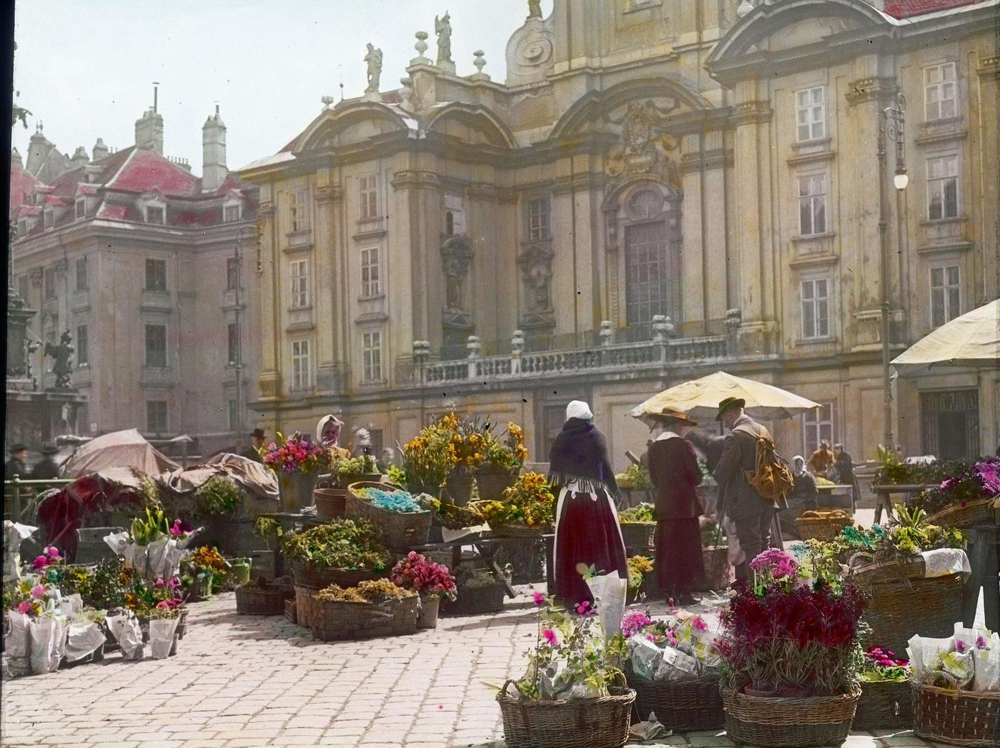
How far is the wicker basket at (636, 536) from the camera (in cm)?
1150.8
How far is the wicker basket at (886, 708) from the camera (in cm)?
627.0
